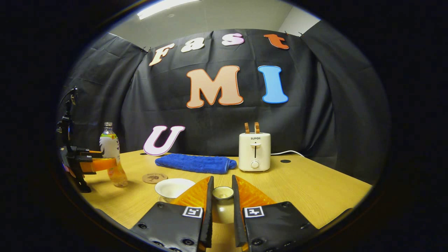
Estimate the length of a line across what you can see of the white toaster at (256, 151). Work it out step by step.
Real size ≈ 13.2 cm
Edges: (238, 151), (270, 152)
Size in the image = √((270 - 238)² + (152 - 151)²) = 32 px
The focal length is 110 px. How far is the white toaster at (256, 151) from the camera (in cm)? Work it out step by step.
Distance = focal length × real size / size in the image = 110 × 13.2 / 32 = 45.4 cm
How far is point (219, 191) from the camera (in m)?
0.10
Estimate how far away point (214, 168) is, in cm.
44.3
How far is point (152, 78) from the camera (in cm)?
87.0
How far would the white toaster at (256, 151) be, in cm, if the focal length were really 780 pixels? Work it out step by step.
Distance = focal length × real size / size in the image = 780 × 13.2 / 32 = 321.8 cm
